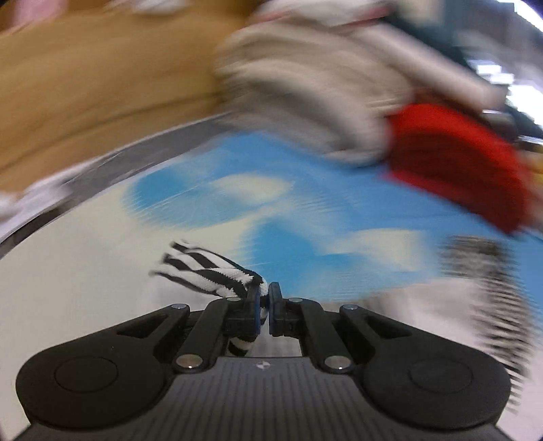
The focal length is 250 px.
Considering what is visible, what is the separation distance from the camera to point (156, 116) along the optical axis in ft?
2.184

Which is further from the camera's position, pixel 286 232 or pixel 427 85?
pixel 427 85

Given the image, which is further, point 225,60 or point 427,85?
point 225,60

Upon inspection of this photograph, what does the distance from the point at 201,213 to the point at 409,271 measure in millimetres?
372

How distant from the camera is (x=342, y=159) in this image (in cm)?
66.0

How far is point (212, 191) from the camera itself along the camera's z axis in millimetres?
494

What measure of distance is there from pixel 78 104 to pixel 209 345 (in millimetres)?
681

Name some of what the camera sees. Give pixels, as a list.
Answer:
- striped fabric (207, 271)

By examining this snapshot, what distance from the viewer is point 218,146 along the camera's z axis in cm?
67.5

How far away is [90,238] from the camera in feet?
1.136

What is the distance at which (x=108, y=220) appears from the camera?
15.34 inches

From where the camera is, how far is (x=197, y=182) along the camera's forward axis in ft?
1.693

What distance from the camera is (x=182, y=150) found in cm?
64.3

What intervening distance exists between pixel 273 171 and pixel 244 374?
562 millimetres

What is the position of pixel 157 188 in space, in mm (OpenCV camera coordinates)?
(-226, -80, 484)

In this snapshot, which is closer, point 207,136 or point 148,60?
point 148,60

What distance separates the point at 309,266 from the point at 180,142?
1.772ft

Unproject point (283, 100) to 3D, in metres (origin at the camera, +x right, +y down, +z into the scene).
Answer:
(0.052, -0.385, 0.694)
